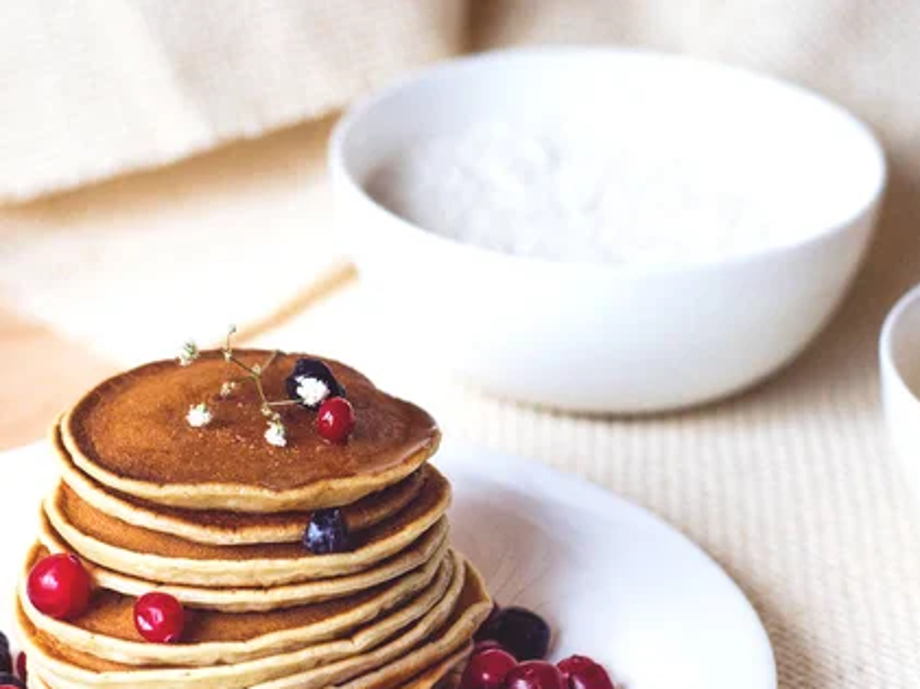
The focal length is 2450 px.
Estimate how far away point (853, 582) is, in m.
0.562
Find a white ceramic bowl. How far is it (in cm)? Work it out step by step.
Location: (610, 302)
Opposite edges: (339, 228), (868, 237)
Size in pixels = √((868 - 339)² + (237 - 228)²) = 529 px
Actual size ≈ 13.1 cm
Depth = focal length × actual size / size in pixels = 2450 × 13.1 / 529 = 60.7 cm
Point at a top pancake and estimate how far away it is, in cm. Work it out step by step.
Location: (234, 438)
Opposite edges: (64, 429), (435, 447)
Size in pixels = √((435 - 64)² + (447 - 429)²) = 371 px
Actual size ≈ 7.3 cm
Depth = focal length × actual size / size in pixels = 2450 × 7.3 / 371 = 48.2 cm
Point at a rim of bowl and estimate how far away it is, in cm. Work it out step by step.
Location: (623, 55)
Opposite edges: (331, 138), (886, 169)
Size in pixels = √((886 - 331)² + (169 - 138)²) = 556 px
Actual size ≈ 14.6 cm
Depth = focal length × actual size / size in pixels = 2450 × 14.6 / 556 = 64.3 cm
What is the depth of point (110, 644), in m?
0.468
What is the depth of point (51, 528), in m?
0.491
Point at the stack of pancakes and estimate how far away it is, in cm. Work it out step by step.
Location: (245, 571)
Opposite edges: (22, 585), (464, 563)
Size in pixels = √((464 - 22)² + (585 - 563)²) = 443 px
Actual size ≈ 8.6 cm
Depth = focal length × actual size / size in pixels = 2450 × 8.6 / 443 = 47.6 cm
